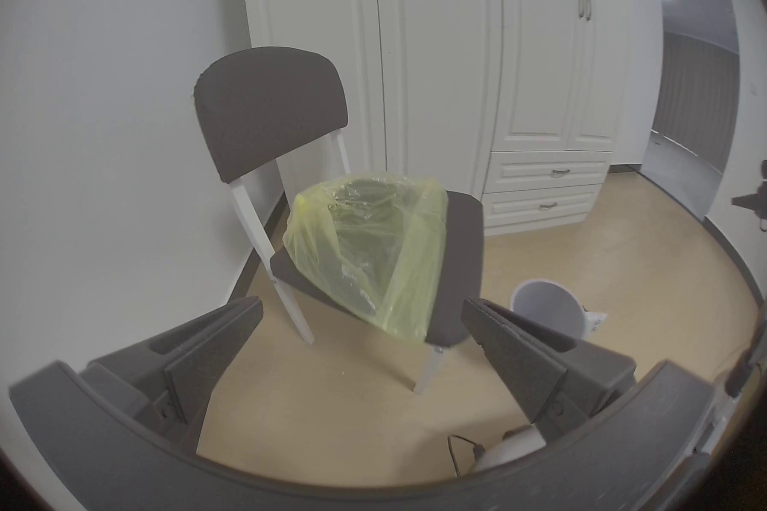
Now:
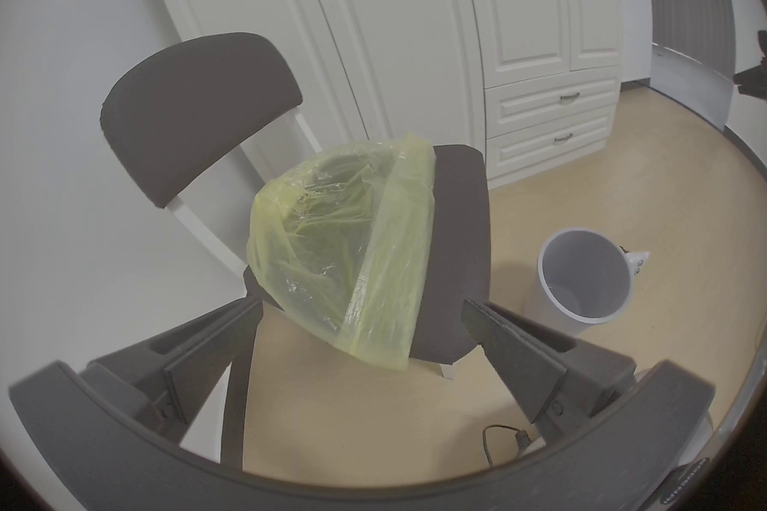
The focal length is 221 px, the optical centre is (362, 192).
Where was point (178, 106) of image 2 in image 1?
[261, 102]
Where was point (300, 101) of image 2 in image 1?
[345, 124]
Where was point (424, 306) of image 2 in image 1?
[434, 303]
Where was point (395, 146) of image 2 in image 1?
[418, 184]
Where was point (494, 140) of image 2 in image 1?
[488, 195]
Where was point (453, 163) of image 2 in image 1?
[460, 208]
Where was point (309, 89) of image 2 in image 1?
[352, 116]
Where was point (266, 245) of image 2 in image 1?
[317, 238]
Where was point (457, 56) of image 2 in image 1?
[476, 121]
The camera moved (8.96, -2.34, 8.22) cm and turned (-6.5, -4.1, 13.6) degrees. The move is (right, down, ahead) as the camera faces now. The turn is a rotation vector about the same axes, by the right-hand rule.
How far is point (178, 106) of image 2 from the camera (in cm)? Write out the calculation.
Same point in image 1: (261, 102)
Lens distortion: too large to triangulate
Estimated depth ≈ 25.8 cm
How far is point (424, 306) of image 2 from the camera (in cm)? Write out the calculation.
Same point in image 1: (434, 303)
Lens distortion: too large to triangulate
Estimated depth ≈ 20.8 cm
